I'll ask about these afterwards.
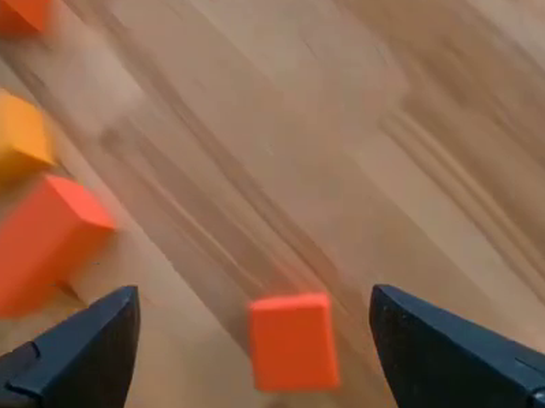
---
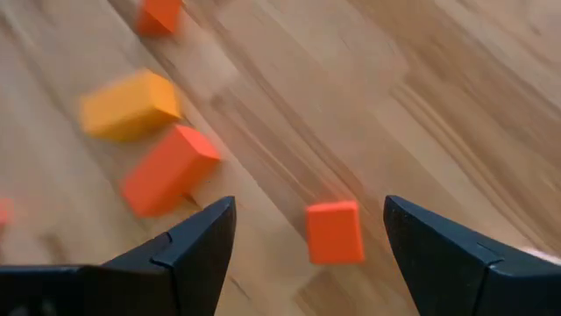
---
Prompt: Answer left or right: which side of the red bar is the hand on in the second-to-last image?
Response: right

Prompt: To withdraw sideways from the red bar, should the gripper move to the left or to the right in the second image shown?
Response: right

